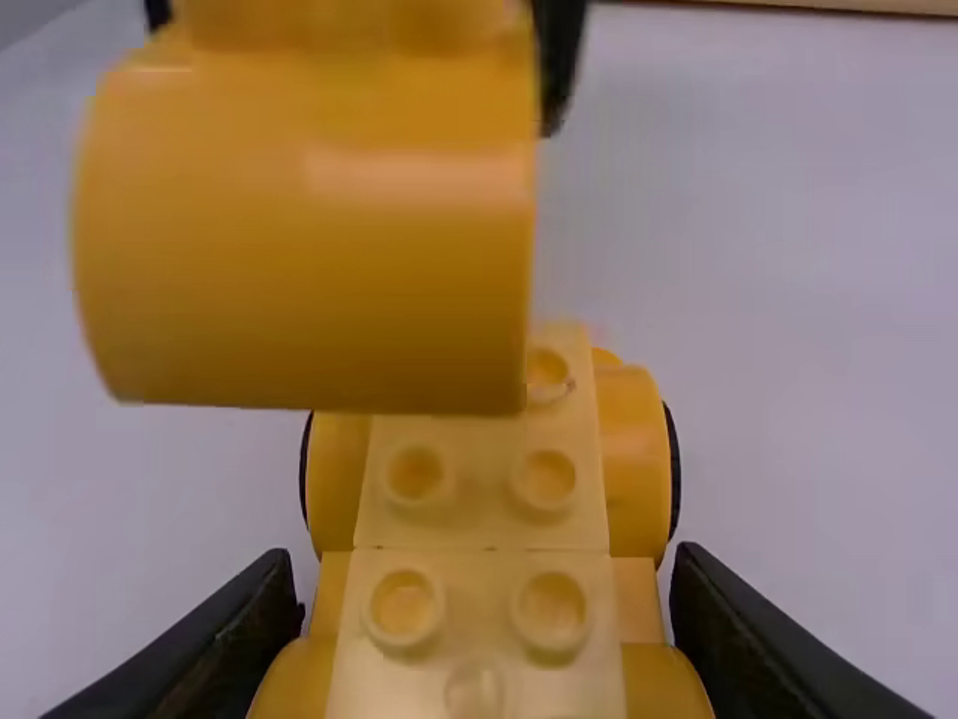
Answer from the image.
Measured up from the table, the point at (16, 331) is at 0.0 cm.
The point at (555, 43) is 8.7 cm above the table.
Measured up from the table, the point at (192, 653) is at 4.4 cm.
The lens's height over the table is 11.0 cm.
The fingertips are 1.6 cm off the table.
